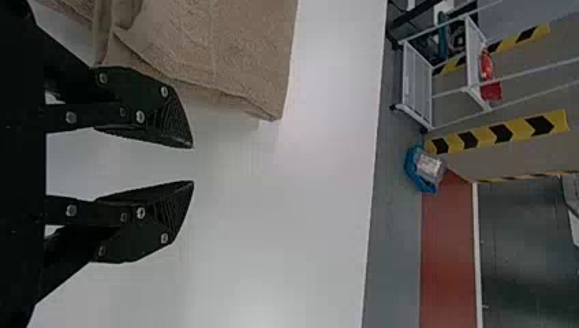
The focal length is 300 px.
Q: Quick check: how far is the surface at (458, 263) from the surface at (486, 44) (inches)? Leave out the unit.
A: 64.5
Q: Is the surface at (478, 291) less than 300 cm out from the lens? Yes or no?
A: yes
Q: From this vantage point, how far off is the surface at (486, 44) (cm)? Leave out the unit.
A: 215.0
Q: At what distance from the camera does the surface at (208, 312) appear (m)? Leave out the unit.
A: 0.258
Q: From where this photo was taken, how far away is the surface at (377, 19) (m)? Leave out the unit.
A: 0.515
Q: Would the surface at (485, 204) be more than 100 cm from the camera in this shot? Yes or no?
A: yes
